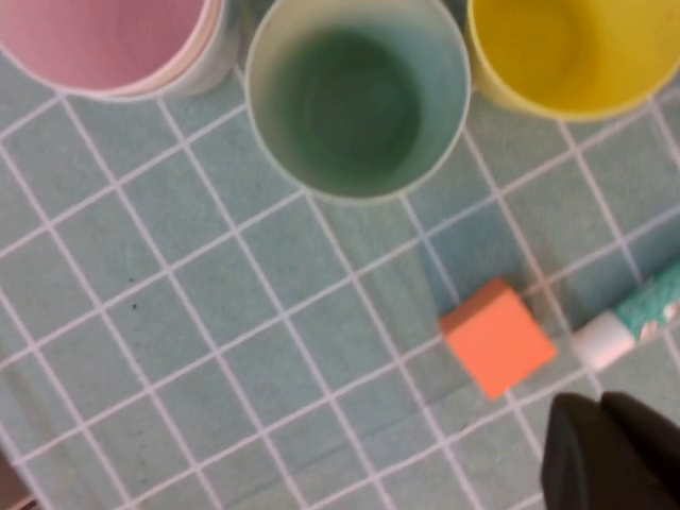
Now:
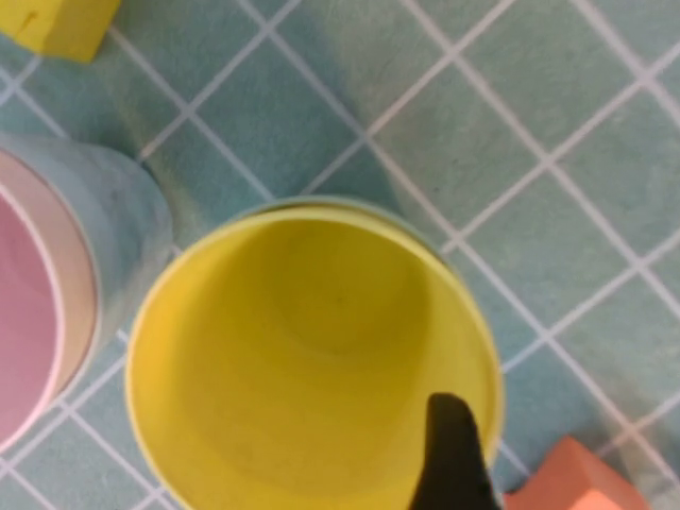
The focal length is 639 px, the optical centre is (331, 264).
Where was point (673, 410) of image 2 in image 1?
[576, 272]
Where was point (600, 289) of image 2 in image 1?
[541, 168]
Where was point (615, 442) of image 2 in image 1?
[530, 291]
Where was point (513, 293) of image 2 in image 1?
[479, 159]
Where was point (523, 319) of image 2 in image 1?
[482, 180]
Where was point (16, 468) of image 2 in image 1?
[58, 228]
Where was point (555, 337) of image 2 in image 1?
[502, 198]
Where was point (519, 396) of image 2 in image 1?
[467, 241]
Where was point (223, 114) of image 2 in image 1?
out of view
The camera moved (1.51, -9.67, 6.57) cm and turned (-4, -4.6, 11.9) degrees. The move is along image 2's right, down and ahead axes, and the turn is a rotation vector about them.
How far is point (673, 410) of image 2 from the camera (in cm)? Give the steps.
Same point in image 1: (576, 272)
Lens distortion: small
Without the rotation = (576, 272) rotated by (4, 4.6, -11.9) degrees = (629, 169)
Disparity in y = 169 − 410 = -241 px
Pixels from centre = 169 − 264 = -95 px
Depth = (focal length × move down − pixels from centre × move ahead) ÷ disparity = (639 × (-9.67) − (-95) × 6.57) ÷ (-241) = (-6179.13 − (-624.15)) ÷ (-241) = -5554.98 ÷ (-241) = 23.0 cm
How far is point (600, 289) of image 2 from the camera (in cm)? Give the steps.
Same point in image 1: (541, 168)
Lens distortion: small
Without the rotation = (541, 168) rotated by (4, 4.6, -11.9) degrees = (572, 70)
Disparity in y = 70 − 289 = -219 px
Pixels from centre = 70 − 264 = -194 px
Depth = (focal length × move down − pixels from centre × move ahead) ÷ disparity = (639 × (-9.67) − (-194) × 6.57) ÷ (-219) = (-6179.13 − (-1274.58)) ÷ (-219) = -4904.55 ÷ (-219) = 22.4 cm
